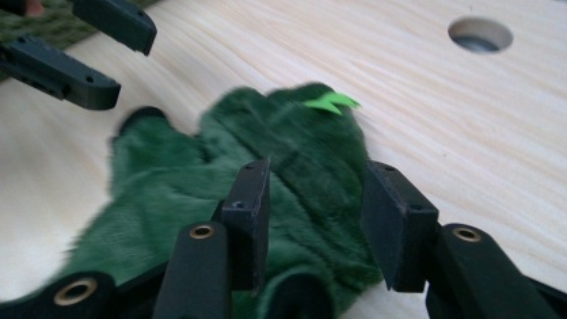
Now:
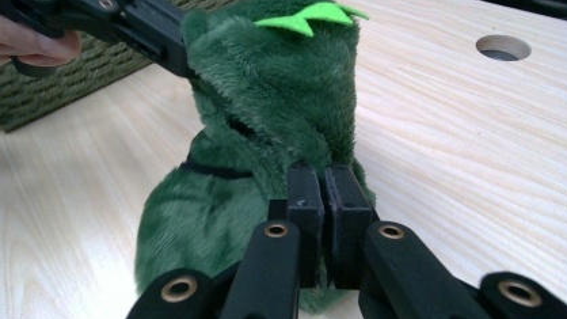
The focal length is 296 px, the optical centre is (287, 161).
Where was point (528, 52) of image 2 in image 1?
[509, 39]
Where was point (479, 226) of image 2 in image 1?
hidden
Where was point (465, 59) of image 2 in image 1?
[434, 49]
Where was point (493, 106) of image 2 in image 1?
[463, 116]
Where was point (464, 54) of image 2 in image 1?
[433, 44]
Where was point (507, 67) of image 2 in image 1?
[484, 61]
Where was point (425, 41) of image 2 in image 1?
[387, 25]
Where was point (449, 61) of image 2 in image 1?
[415, 53]
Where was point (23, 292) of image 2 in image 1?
out of view
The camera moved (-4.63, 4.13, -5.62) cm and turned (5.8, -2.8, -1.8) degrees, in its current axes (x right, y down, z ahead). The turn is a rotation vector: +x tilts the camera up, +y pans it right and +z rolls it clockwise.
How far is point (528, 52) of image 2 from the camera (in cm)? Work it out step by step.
Match in image 1: (509, 39)
Lens distortion: small
Without the rotation = (509, 39) rotated by (-5.8, 2.8, 1.8) degrees = (527, 76)
Parallax in y = 76 - 52 = 24 px
Pixels from centre = 76 - 161 = -85 px
Depth = (focal length * move down - pixels from centre * move ahead) / parallax = (296 * 4.13 - (-85) * (-5.62)) / 24 = (1222.48 - 477.7) / 24 = 744.78 / 24 = 31.0 cm
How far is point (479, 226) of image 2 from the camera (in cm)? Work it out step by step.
Match in image 1: hidden, so can't triangulate
Depth: about 19.1 cm
